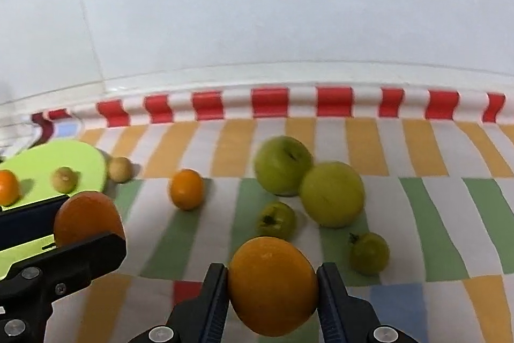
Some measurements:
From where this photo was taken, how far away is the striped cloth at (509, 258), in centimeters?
21.2
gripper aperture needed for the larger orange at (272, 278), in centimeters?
3.1
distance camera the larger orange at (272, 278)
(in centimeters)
10.7
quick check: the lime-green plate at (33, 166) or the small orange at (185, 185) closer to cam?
small orange
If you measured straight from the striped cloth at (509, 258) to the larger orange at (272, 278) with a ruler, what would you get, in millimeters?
221
